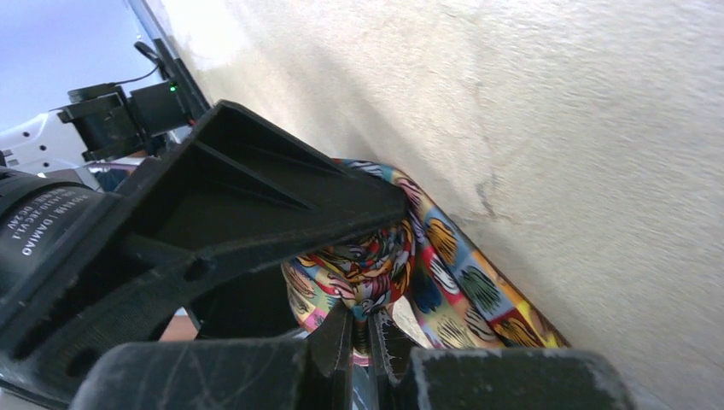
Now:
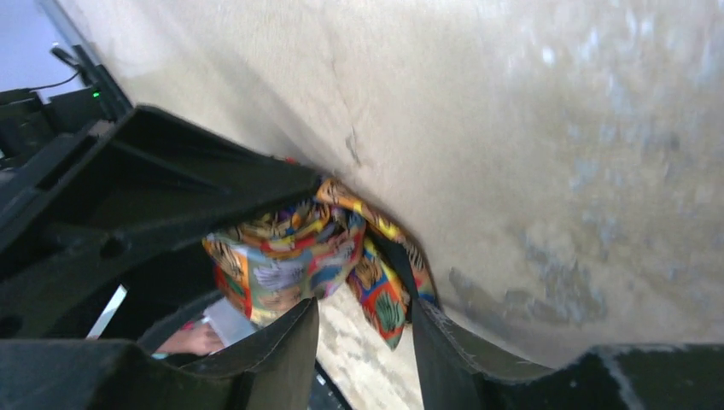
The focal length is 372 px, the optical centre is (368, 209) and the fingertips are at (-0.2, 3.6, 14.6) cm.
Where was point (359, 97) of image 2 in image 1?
[512, 136]
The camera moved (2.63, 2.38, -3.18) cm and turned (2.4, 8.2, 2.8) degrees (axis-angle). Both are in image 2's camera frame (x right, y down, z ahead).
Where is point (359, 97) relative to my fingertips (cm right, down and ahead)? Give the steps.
In image 1: (512, 136)
Lens distortion: small
With the camera's turn undone = (512, 136) rotated by (-2.4, -8.2, -2.8) degrees = (450, 149)
Disparity in x = 450 − 359 = 91 px
Pixels from centre = 450 − 368 = 82 px
Depth = (focal length × move right − pixels from centre × move ahead) ÷ disparity = (372 × 2.63 − 82 × (-3.18)) ÷ 91 = (978.36 − (-260.76)) ÷ 91 = 1239.12 ÷ 91 = 13.6 cm
Right of the camera = (x − centre x) × depth ÷ focal length = (359 − 368) × 13.6 ÷ 372 = -0.3 cm
Down from the camera = (y − centre y) × depth ÷ focal length = (97 − 209) × 13.6 ÷ 372 = -4.1 cm
Offset = (right, down, depth) − fingertips = (-0.3, -4.1, 13.6) − (-0.2, 3.6, 14.6) = (-0.1, -7.7, -1.0) cm
Is that point where the fingertips would close? no
